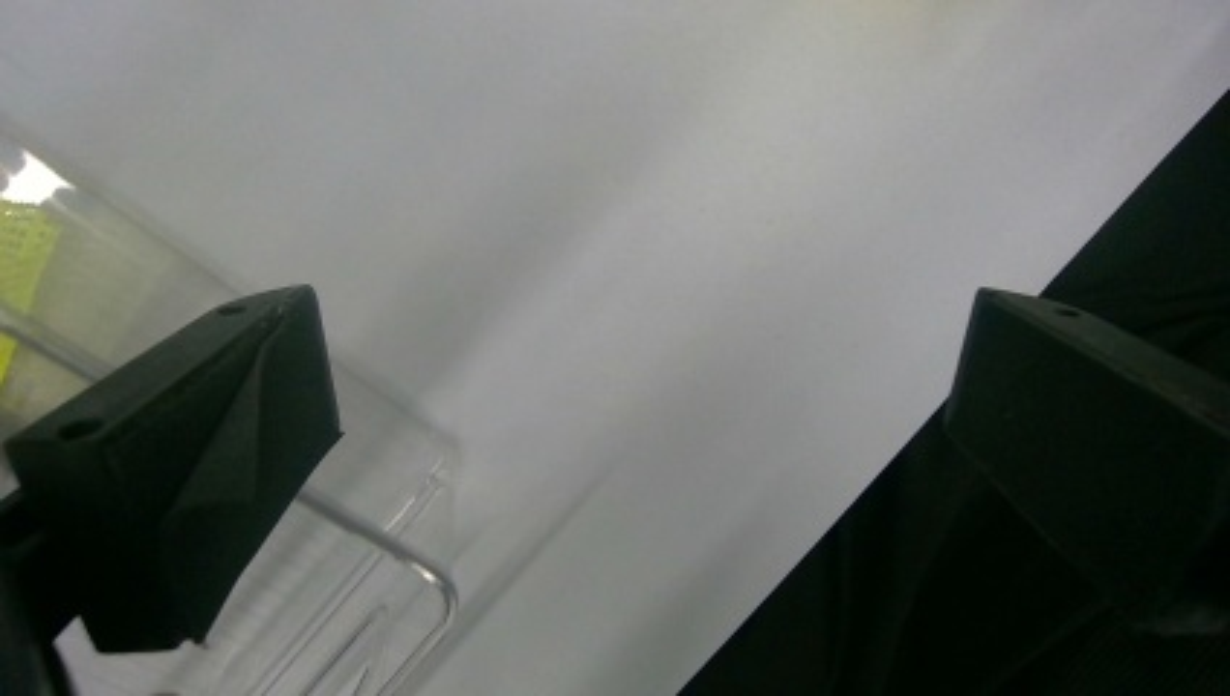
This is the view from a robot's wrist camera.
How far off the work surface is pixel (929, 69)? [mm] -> 0
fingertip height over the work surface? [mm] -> 90
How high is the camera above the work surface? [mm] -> 192
